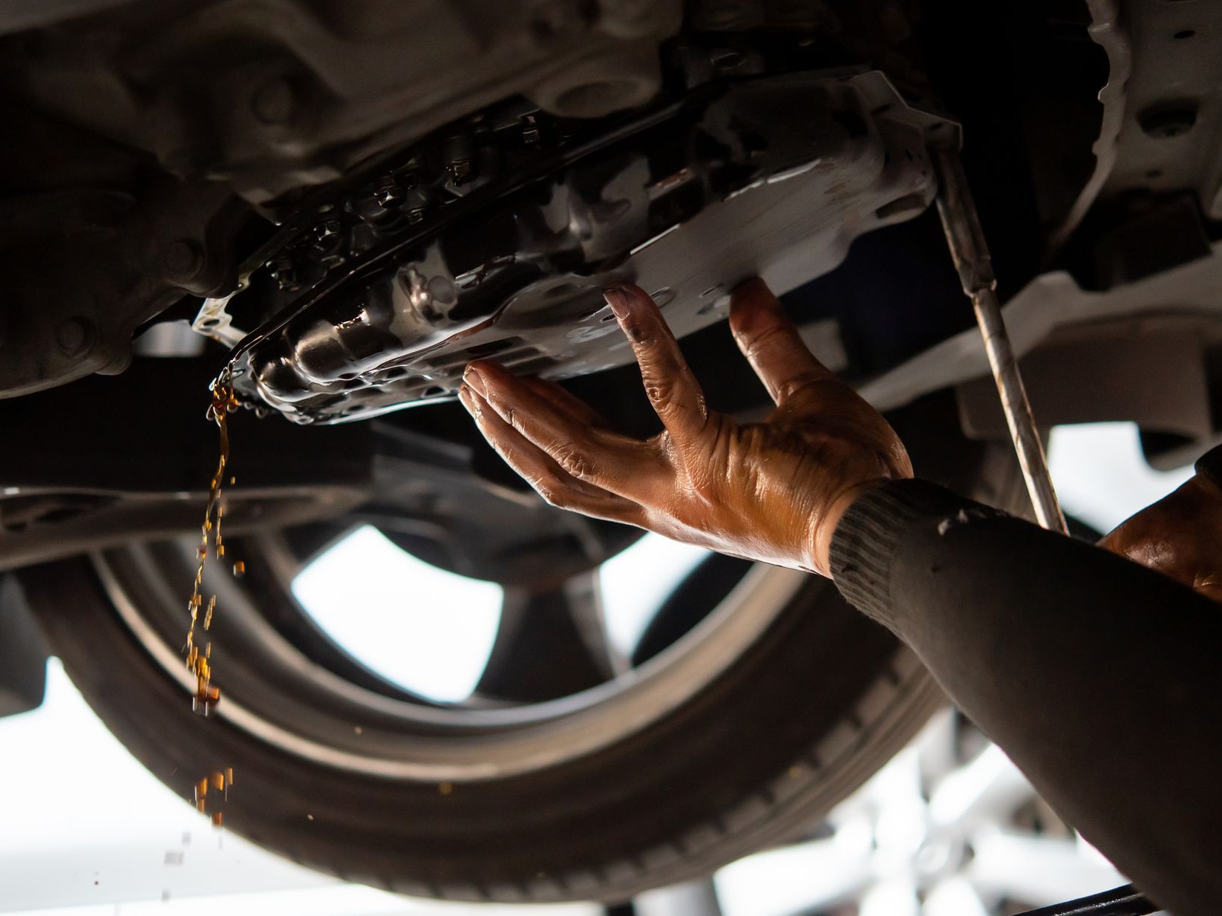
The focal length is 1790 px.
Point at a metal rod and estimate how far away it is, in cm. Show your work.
Location: (994, 332)
Edges: (940, 150), (1054, 528)
Apparent size = √((1054 − 940)² + (528 − 150)²) = 395 px
True size ≈ 18.6 cm
Distance = focal length × true size ÷ apparent size = 1790 × 18.6 ÷ 395 = 84.3 cm
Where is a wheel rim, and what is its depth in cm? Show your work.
Location: (400, 721)
Edges: (149, 652), (730, 664)
Apparent size = √((730 − 149)² + (664 − 652)²) = 581 px
True size ≈ 39.4 cm
Distance = focal length × true size ÷ apparent size = 1790 × 39.4 ÷ 581 = 121.4 cm
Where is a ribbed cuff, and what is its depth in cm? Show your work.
Location: (883, 537)
Edges: (840, 593), (929, 483)
Apparent size = √((929 − 840)² + (593 − 483)²) = 141 px
True size ≈ 5.7 cm
Distance = focal length × true size ÷ apparent size = 1790 × 5.7 ÷ 141 = 72.4 cm
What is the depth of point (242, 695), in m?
1.217
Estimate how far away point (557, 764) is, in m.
1.187
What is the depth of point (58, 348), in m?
0.763
